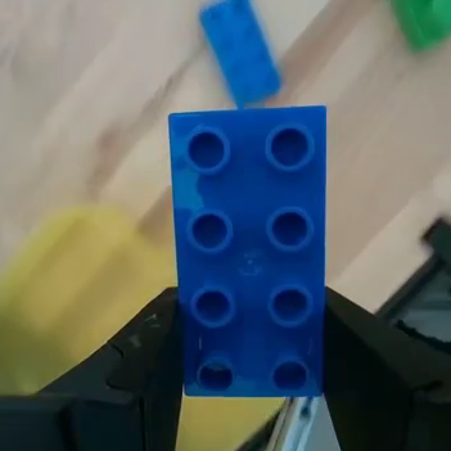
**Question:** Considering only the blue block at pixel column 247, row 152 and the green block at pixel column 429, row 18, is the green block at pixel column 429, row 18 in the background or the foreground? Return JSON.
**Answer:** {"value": "the background"}

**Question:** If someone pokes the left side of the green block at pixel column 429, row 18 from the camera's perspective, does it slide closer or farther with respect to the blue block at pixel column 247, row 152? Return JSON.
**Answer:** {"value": "farther"}

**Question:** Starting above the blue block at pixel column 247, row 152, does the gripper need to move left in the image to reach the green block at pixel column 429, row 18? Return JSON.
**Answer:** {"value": "no"}

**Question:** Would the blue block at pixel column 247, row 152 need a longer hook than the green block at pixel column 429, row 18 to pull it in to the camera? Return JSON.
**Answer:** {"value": "no"}

